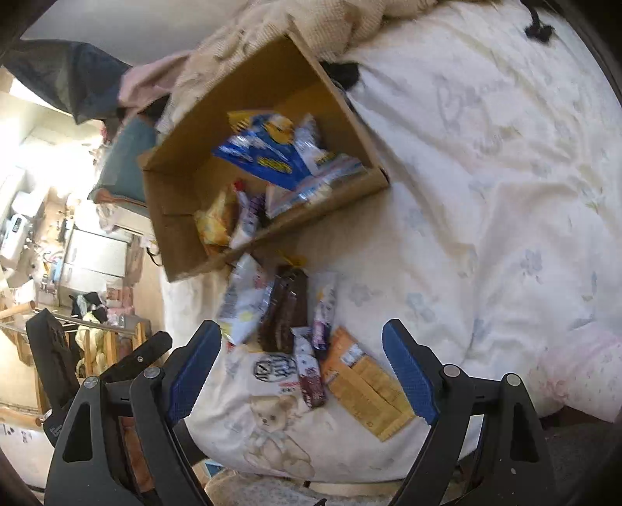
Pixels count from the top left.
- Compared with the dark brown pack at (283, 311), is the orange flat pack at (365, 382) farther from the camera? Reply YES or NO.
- NO
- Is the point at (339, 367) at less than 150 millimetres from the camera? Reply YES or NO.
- NO
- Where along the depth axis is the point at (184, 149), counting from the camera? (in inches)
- 11.7 inches
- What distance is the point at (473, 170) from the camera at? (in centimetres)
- 17.5 centimetres
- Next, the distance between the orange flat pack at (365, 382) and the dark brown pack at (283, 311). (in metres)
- 0.105 metres
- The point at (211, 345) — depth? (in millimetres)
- 101 millimetres
